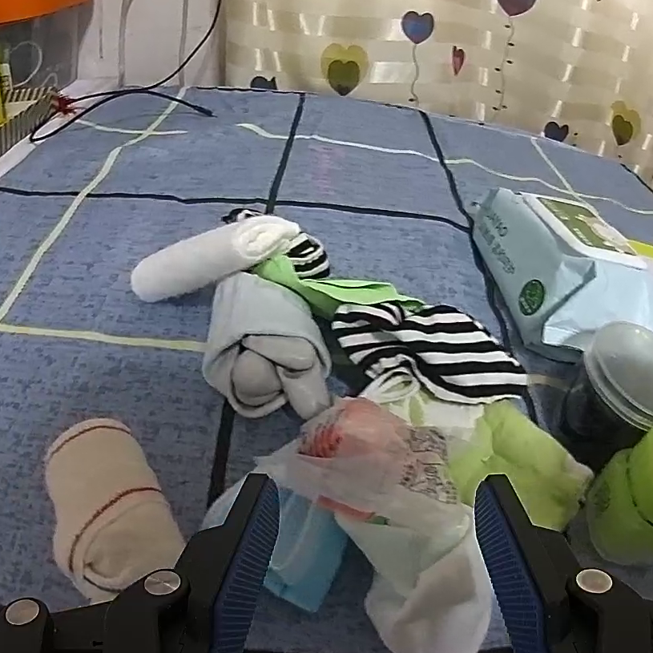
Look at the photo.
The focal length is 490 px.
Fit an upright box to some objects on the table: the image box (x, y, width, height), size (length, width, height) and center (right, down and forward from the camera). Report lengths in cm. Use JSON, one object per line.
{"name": "black white striped cloth", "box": [331, 301, 197, 104], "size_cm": [9.2, 3.3, 5.7], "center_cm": [4.3, 2.3, 23.0]}

